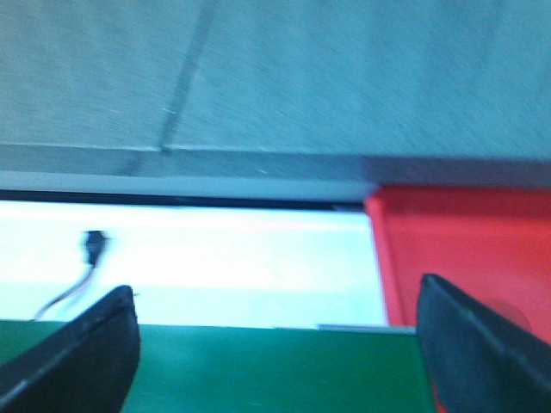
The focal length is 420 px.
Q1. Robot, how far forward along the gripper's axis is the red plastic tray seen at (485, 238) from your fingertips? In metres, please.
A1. 0.31 metres forward.

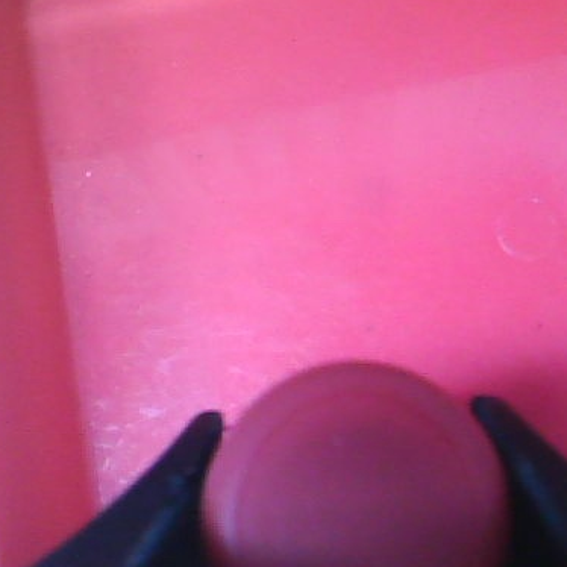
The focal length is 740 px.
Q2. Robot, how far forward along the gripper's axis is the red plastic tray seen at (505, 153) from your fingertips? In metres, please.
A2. 0.09 metres forward.

